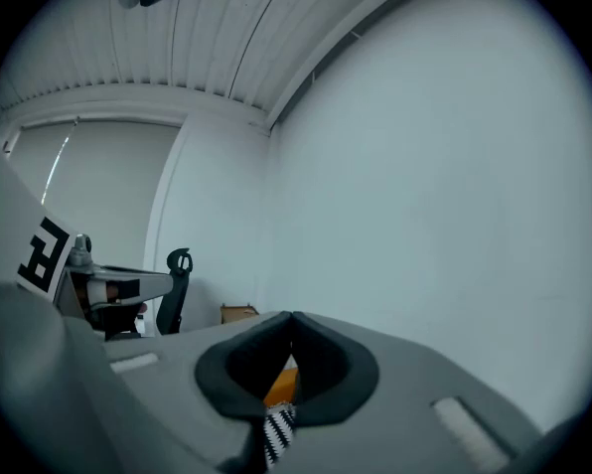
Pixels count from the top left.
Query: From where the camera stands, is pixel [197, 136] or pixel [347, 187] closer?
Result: pixel [347, 187]
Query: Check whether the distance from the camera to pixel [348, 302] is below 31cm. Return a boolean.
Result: false
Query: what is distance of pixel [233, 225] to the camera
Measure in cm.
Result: about 131.6cm
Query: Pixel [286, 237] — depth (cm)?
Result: about 107.9cm
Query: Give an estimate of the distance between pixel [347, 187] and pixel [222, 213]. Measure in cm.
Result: about 108.9cm
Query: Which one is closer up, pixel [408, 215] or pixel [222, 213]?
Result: pixel [408, 215]
